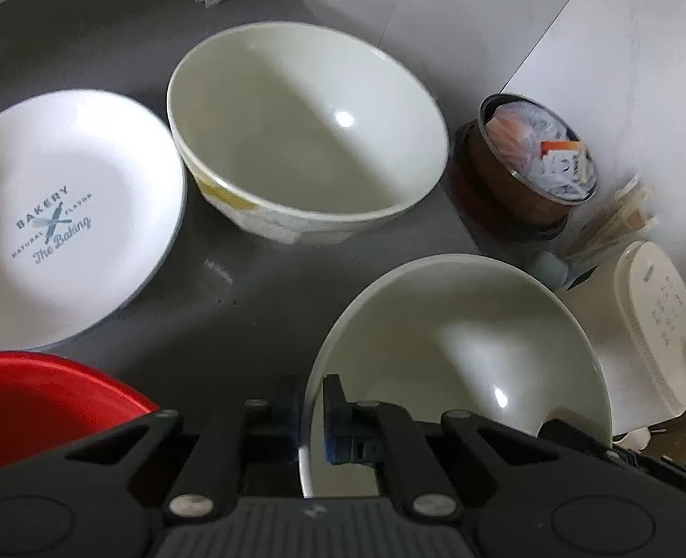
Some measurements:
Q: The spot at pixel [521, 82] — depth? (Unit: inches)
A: I'd estimate 29.8 in.
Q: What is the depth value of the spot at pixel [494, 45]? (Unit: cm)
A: Its depth is about 64.5 cm.
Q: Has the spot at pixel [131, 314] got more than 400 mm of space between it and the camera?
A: no
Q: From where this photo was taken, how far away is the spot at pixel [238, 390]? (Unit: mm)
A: 203 mm or so.
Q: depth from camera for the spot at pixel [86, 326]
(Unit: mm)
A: Close to 164 mm.
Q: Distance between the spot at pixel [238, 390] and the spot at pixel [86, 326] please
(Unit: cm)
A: roughly 8.4 cm
